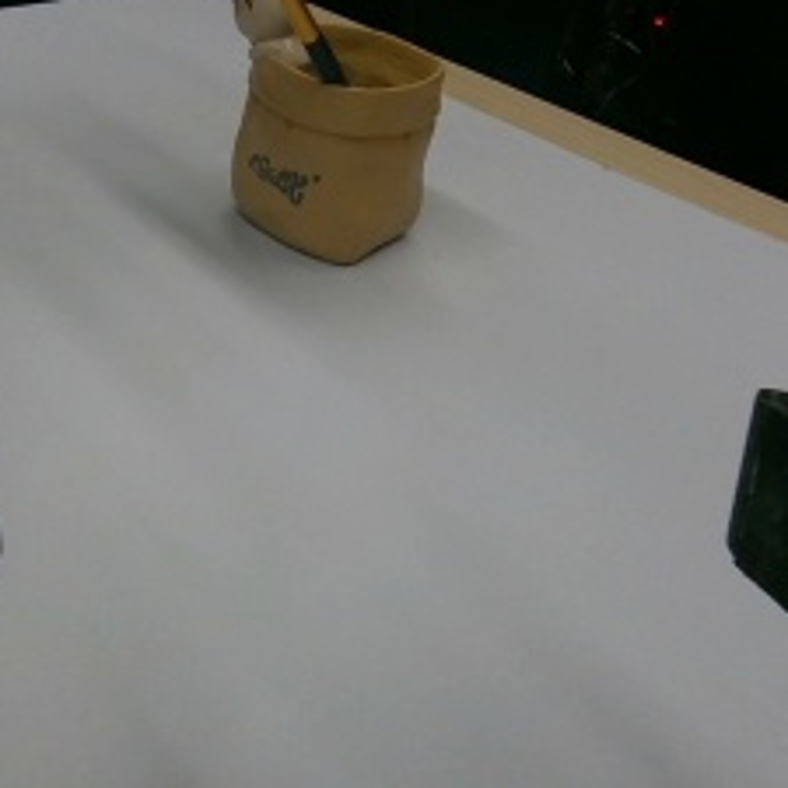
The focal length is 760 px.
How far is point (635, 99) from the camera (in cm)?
185.8
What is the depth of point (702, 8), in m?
1.69
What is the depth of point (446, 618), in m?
0.20
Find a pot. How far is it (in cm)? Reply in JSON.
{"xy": [337, 145], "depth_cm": 29.0}
